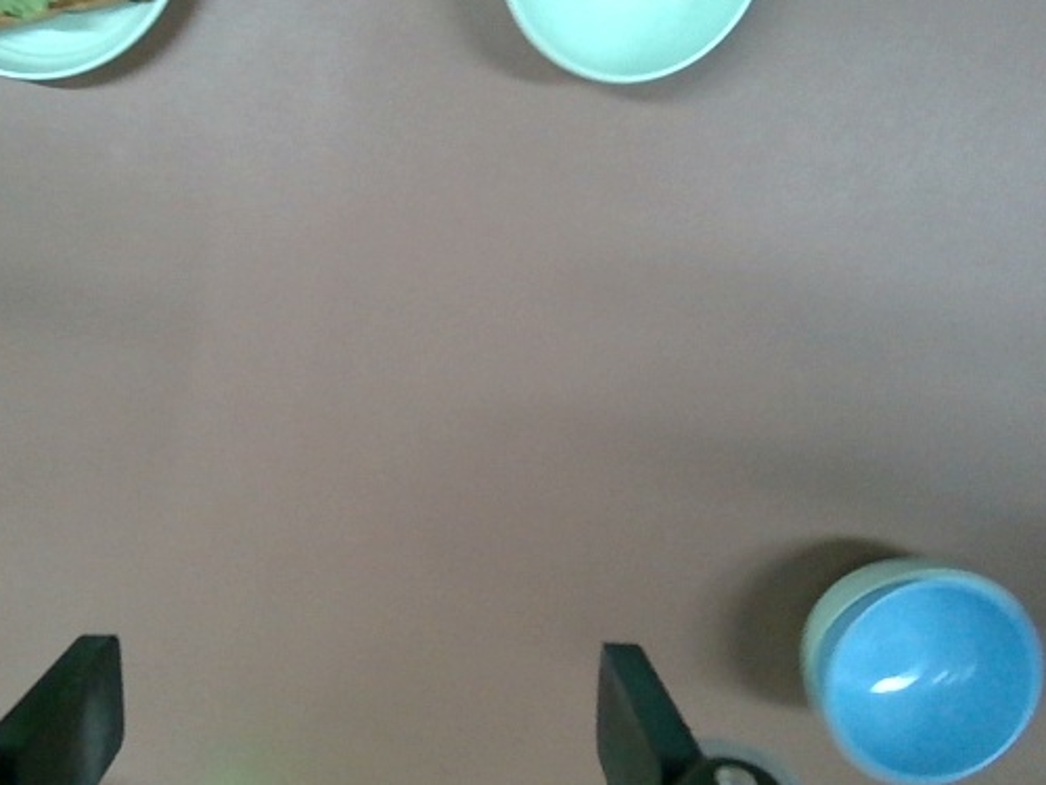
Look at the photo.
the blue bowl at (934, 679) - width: 13.6 centimetres
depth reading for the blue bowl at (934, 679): 53.4 centimetres
